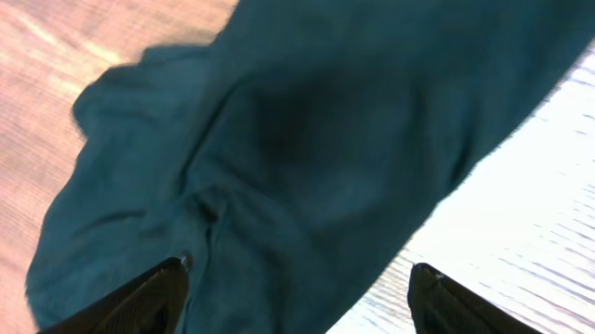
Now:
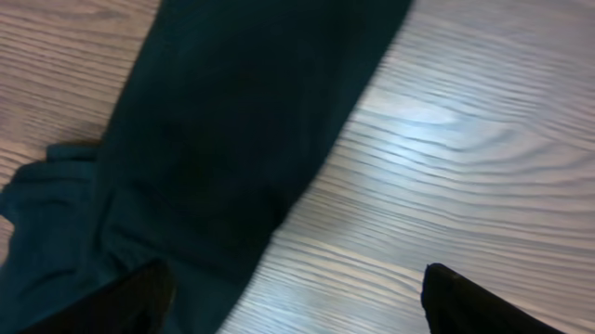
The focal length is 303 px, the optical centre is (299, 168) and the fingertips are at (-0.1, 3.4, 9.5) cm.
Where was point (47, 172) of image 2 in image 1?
[139, 76]
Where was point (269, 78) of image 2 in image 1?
out of view
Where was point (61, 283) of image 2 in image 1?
[125, 228]
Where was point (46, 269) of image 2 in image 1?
[110, 207]
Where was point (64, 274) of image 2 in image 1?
[130, 216]
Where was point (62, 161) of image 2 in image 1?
[161, 65]
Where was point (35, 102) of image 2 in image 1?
[143, 1]
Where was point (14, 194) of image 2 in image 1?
[97, 98]
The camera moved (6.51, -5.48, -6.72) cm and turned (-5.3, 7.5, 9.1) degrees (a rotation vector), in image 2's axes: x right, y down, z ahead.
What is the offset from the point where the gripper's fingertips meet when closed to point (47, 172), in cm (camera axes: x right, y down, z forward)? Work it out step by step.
Same point in image 1: (139, 76)
Lens distortion: small
With the camera's turn undone = (139, 76) rotated by (5.3, -7.5, -9.1) degrees = (61, 68)
Shift in y = 68 − 172 = -104 px
Pixels from centre = 68 − 168 = -100 px
Depth = (focal length × move down − pixels from centre × move ahead) ÷ shift = (303 × (-5.48) − (-100) × (-6.72)) ÷ (-104) = (-1660.44 − 672) ÷ (-104) = -2332.44 ÷ (-104) = 22.4 cm
Right of the camera ≈ -18.8 cm
Down from the camera ≈ 0.3 cm
Offset = (right, down, depth) − fingertips = (-18.8, 0.3, 22.4) − (-0.1, 3.4, 9.5) = (-18.7, -3.1, 12.9) cm
If I closed now, would that point be between the fingertips? no
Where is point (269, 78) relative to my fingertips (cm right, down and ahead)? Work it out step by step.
Same point in image 1: out of view, so can't triangulate
Depth by eye ≈ 21.3 cm
Right of the camera = (x − centre x) × depth ÷ focal length = (269 − 299) × 21.3 ÷ 303 = -2.1 cm
Down from the camera = (y − centre y) × depth ÷ focal length = (78 − 168) × 21.3 ÷ 303 = -6.3 cm
Offset = (right, down, depth) − fingertips = (-2.1, -6.3, 21.3) − (-0.1, 3.4, 9.5) = (-2.0, -9.7, 11.8) cm
If I closed now, would that point be between the fingertips? no
